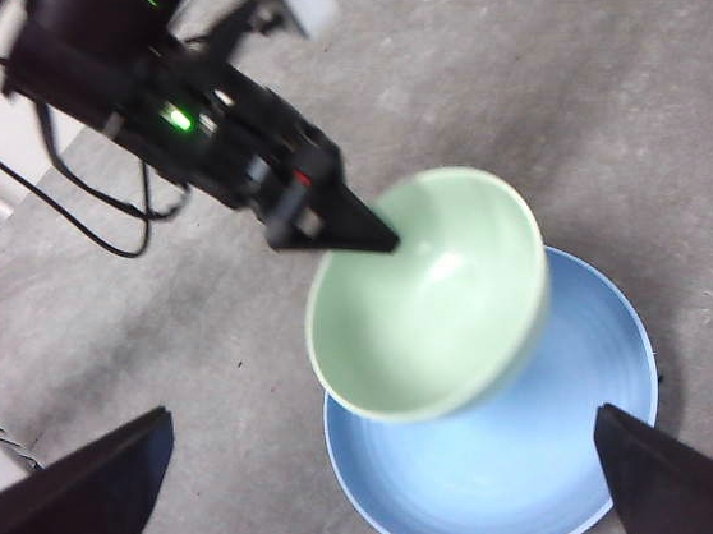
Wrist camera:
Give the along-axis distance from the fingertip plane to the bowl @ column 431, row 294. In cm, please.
21.7 centimeters in the pointing direction.
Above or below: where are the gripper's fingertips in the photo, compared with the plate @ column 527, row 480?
In the photo, the gripper's fingertips are above the plate @ column 527, row 480.
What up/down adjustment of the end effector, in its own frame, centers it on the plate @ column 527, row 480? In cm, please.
Move the gripper 14.4 centimeters down.
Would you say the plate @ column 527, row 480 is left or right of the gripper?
Right, no doubt.
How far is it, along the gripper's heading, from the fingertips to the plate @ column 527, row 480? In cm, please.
Close to 15.5 centimeters.
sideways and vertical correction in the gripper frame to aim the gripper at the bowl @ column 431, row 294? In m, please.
Move the gripper 0.028 meters to the right and 0.058 meters down.
